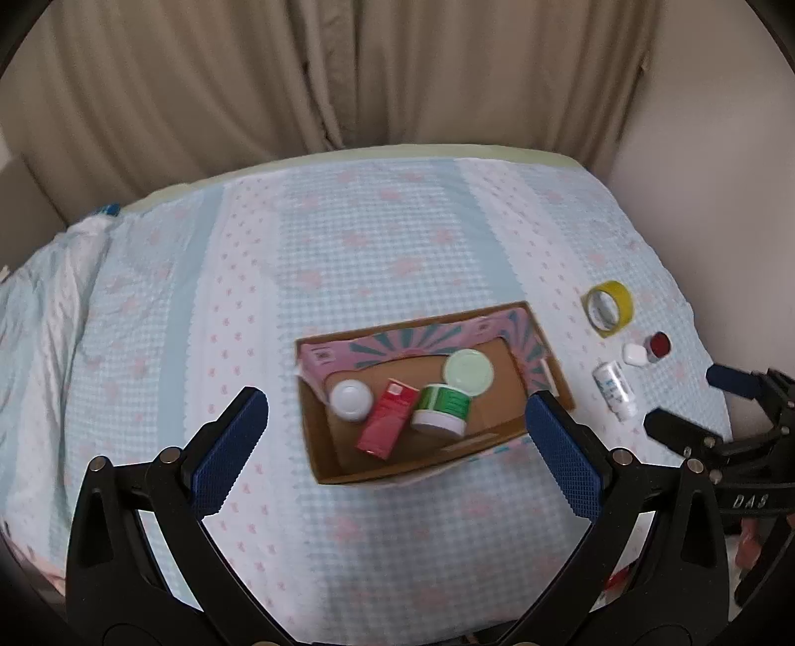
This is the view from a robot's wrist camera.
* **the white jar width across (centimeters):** 5.6
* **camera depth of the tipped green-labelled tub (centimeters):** 35.2
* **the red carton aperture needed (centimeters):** 4.7
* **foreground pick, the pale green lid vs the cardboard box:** cardboard box
